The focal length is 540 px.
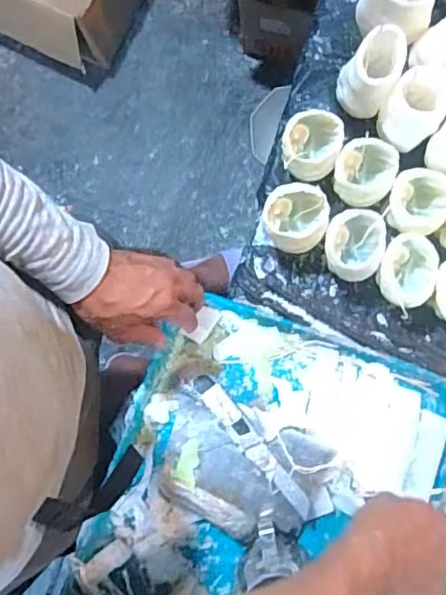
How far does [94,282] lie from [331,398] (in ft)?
0.996

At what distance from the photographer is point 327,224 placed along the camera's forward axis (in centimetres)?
59.7

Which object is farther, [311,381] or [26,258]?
[311,381]

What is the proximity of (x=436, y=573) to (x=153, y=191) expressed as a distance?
108.3 centimetres

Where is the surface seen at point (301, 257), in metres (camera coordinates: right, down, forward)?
(0.097, -0.052, 0.652)

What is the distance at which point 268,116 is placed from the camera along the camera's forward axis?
3.985 feet

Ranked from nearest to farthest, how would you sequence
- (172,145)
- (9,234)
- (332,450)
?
(9,234), (332,450), (172,145)

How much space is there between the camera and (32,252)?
18.33 inches

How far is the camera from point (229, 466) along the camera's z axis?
0.625 meters

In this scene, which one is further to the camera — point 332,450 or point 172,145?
point 172,145

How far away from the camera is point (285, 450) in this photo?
0.619m

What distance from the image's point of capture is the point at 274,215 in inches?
23.63

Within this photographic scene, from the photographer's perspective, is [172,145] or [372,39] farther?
[172,145]

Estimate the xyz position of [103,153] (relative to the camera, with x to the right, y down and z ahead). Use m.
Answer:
(-0.295, -0.369, 1.371)

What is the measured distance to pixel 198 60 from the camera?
1.368 m

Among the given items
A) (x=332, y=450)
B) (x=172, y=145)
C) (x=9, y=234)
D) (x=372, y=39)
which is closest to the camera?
(x=9, y=234)

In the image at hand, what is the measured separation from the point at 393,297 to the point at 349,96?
9.37 inches

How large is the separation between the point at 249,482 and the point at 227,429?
0.199 ft

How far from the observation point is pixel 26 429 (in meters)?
0.348

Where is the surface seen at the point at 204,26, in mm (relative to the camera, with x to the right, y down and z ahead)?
(-46, -717, 1374)

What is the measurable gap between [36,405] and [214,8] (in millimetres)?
1317

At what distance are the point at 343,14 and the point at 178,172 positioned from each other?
745mm

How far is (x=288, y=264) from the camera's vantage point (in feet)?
2.144
